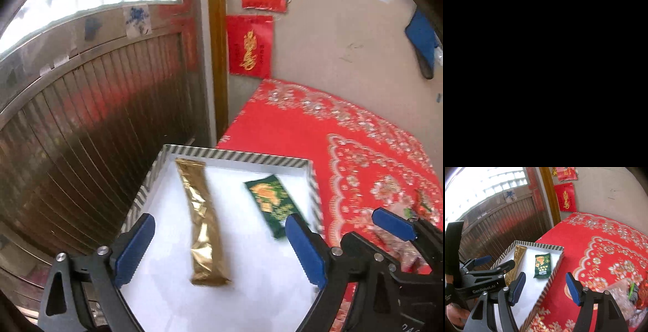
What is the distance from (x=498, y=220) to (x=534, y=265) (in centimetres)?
34.3

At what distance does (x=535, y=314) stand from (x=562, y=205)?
29.17 inches

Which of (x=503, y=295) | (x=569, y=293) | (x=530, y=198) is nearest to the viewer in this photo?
(x=503, y=295)

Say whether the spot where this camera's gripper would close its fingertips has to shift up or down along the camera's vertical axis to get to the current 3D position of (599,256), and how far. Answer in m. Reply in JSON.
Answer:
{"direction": "up", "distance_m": 0.024}

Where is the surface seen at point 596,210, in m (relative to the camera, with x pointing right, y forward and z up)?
(0.379, 0.426, 0.309)

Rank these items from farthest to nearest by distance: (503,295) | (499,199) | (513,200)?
(513,200), (499,199), (503,295)

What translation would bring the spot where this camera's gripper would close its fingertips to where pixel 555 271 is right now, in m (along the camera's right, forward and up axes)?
(0.026, 0.073, -0.013)

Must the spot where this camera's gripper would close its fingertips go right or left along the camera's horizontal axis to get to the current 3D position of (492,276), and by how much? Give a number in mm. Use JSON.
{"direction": "left", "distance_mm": 70}

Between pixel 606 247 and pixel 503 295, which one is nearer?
pixel 503 295

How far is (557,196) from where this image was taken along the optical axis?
55.6cm

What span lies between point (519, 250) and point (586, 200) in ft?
1.860

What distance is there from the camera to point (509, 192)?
323 millimetres

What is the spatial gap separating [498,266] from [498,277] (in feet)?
0.118

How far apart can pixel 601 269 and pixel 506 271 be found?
241 millimetres

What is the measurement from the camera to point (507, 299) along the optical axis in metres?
0.060

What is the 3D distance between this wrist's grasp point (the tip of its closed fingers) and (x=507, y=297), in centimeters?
7.7

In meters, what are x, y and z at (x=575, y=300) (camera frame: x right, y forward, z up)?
(0.033, 0.070, -0.052)

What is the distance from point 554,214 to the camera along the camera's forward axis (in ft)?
2.091

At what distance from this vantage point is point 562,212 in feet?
2.114

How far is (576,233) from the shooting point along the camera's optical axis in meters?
0.327

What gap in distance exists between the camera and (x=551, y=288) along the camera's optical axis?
0.189 m

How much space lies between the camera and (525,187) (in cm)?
37.7

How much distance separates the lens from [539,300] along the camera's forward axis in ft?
0.491

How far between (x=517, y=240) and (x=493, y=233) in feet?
0.617

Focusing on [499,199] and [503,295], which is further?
[499,199]

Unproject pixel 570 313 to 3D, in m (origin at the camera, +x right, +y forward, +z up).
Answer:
(0.056, 0.131, -0.137)

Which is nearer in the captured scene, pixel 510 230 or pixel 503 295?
pixel 503 295
